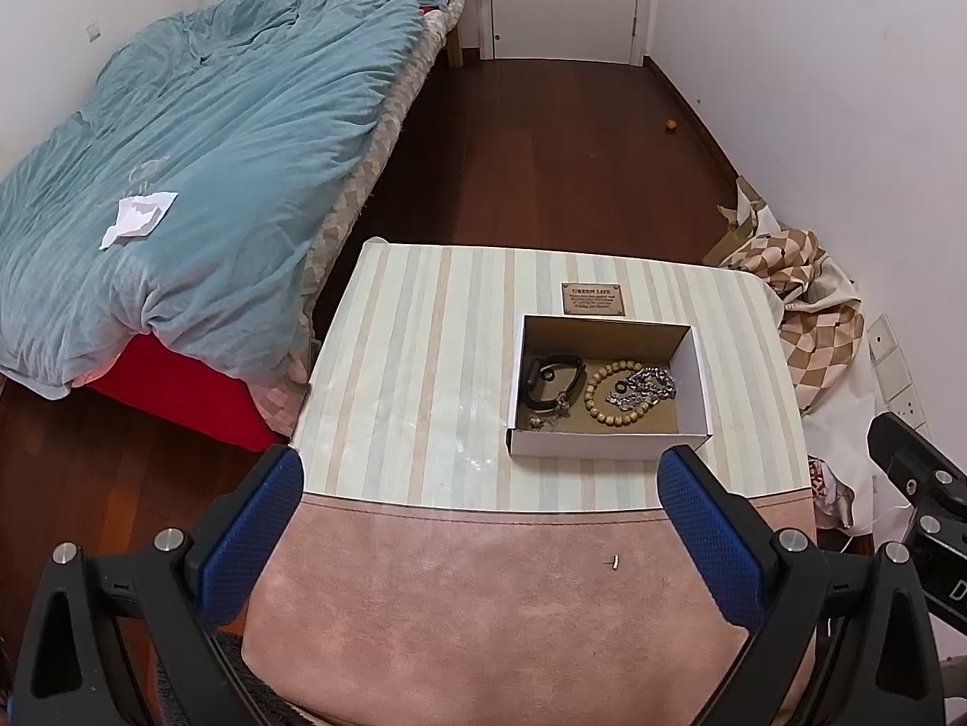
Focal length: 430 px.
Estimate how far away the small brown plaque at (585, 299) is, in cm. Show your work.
True size ≈ 7.6 cm
Opposite edges: (561, 299), (623, 300)
Apparent size = √((623 - 561)² + (300 - 299)²) = 62 px
Depth = focal length × true size / apparent size = 430 × 7.6 / 62 = 52.7 cm
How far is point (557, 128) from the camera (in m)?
1.601
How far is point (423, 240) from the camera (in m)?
1.228
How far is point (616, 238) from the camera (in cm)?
120.7
